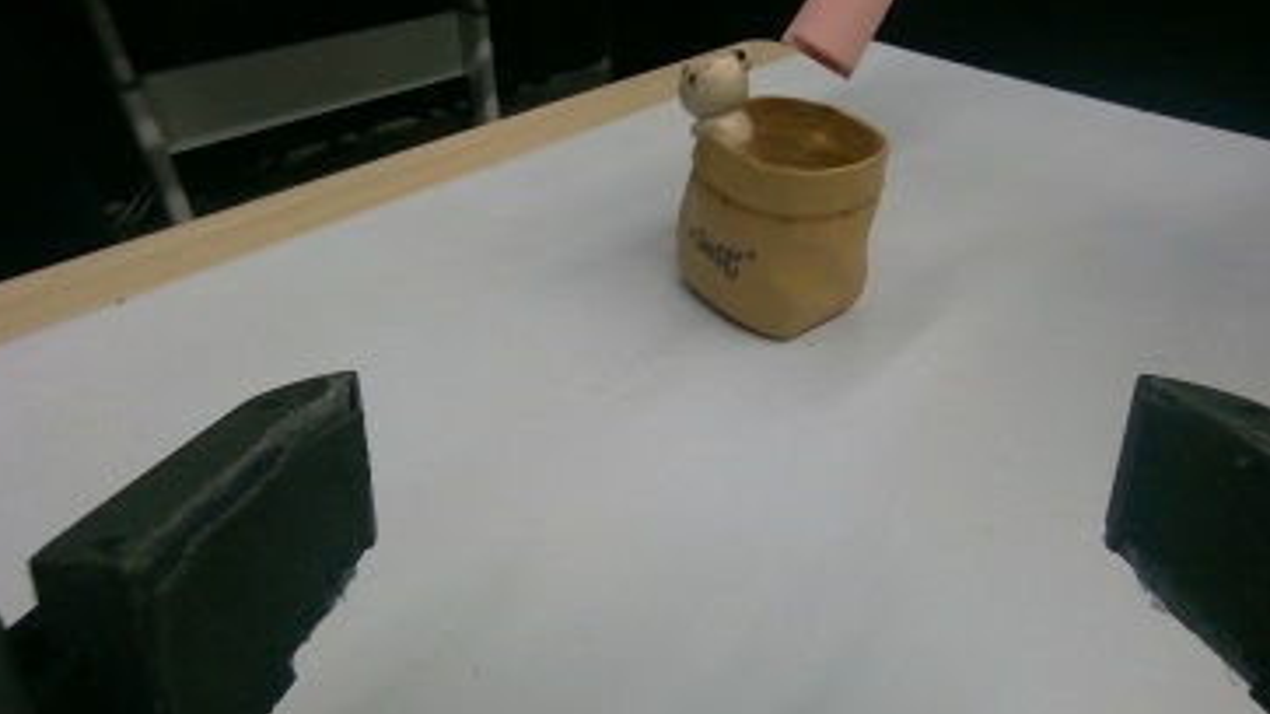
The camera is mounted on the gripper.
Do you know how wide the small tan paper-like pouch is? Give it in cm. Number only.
7.6
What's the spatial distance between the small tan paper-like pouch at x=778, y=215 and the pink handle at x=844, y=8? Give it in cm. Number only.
8.5
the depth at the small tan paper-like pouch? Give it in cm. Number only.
28.5
